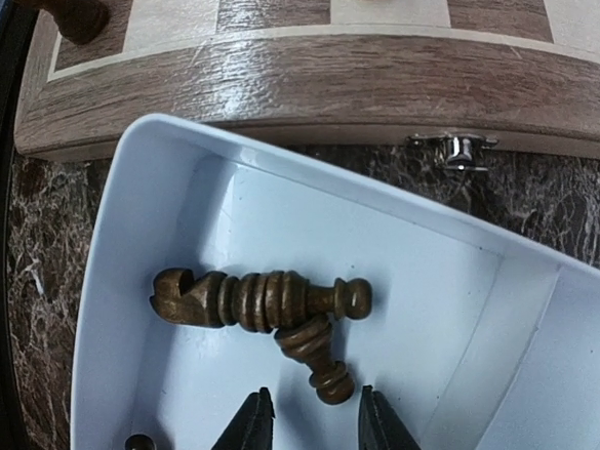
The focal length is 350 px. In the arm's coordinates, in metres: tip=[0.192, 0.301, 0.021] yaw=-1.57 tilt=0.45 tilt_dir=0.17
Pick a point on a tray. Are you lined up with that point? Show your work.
Tray: pixel (505, 349)
Spot straight below the gripper: (317, 400)
Error right in the image: about 0.048 m
Error up in the image: about 0.022 m
Image right, in the arm's axes = (cos(yaw), sin(yaw)) = (cos(-1.57), sin(-1.57)) = (0.001, -1.000)
Image up, in the arm's axes = (-sin(yaw), cos(yaw)) = (1.000, 0.001)
Move = error right * image right + error up * image up = 0.048 * (0.001, -1.000) + 0.022 * (1.000, 0.001) = (0.022, -0.048) m
Target = tip + move = (0.192, 0.301) + (0.022, -0.048) = (0.214, 0.253) m
Distance to move = sqrt(0.022^2 + (-0.048)^2) = 0.053 m
Lined up (within 0.02 m)? 0.053 >= 0.02, so no
